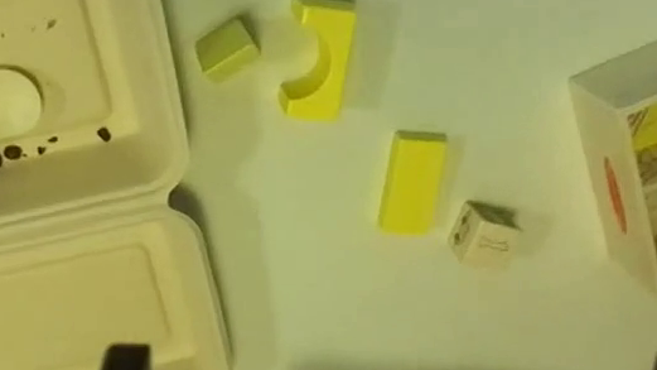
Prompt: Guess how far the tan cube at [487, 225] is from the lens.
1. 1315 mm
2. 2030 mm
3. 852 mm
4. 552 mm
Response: 4.

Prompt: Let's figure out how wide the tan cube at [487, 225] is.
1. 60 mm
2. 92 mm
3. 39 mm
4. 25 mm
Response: 3.

